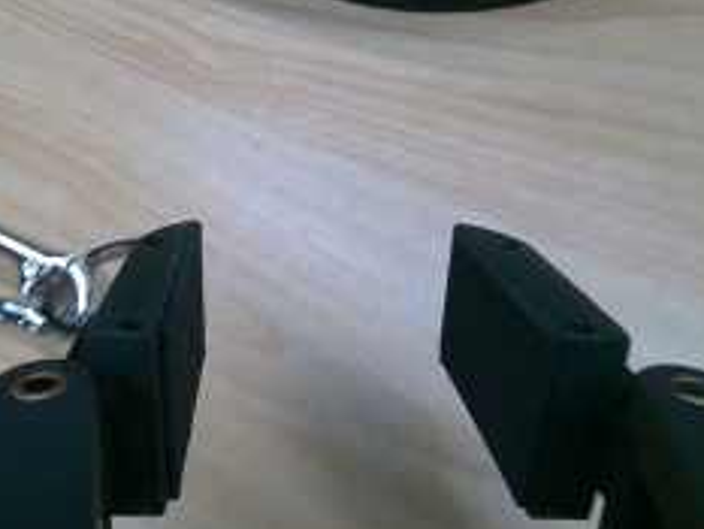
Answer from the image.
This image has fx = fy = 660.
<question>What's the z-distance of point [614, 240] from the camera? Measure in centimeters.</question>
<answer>Maybe 14.5 centimeters.</answer>
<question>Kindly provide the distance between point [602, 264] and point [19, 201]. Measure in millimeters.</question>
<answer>roughly 135 millimeters</answer>
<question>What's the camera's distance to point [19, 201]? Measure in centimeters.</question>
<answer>Close to 15.5 centimeters.</answer>
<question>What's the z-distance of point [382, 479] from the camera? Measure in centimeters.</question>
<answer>I'd estimate 12.3 centimeters.</answer>
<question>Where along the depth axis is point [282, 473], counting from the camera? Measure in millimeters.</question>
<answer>Roughly 124 millimeters from the viewpoint.</answer>
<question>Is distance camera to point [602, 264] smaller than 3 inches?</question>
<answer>no</answer>
